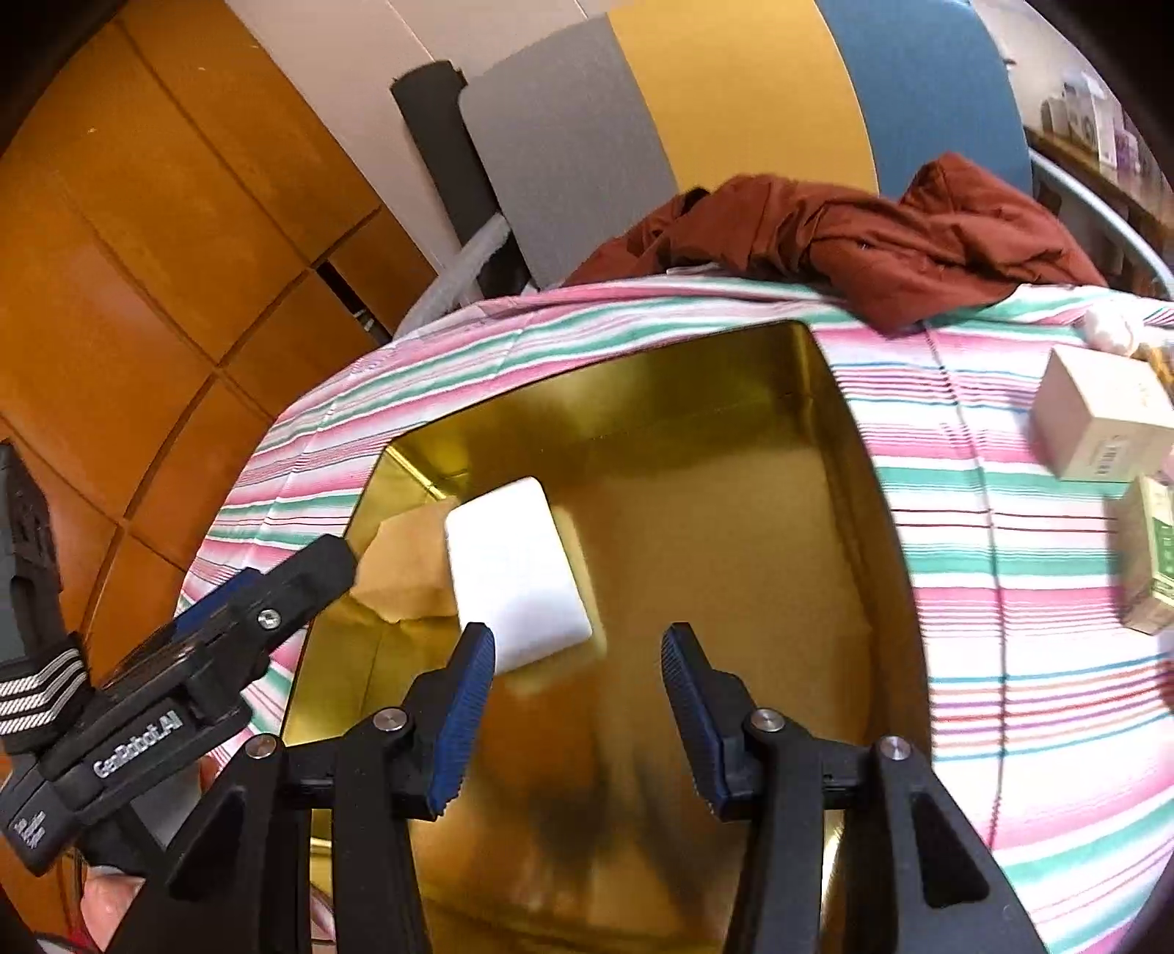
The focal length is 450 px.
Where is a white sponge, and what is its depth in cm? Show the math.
Pixel: (511, 571)
Edge pixels: (456, 596), (566, 557)
Size in the image = sqrt((566 - 456)^2 + (596 - 557)^2) = 117 px
Actual size ≈ 5.7 cm
Distance from the camera = focal length * actual size / size in the image = 450 * 5.7 / 117 = 21.9 cm
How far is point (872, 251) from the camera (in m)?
0.21
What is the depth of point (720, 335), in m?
0.20
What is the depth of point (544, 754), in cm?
18.2
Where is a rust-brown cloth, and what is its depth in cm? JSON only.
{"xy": [874, 266], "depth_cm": 20.7}
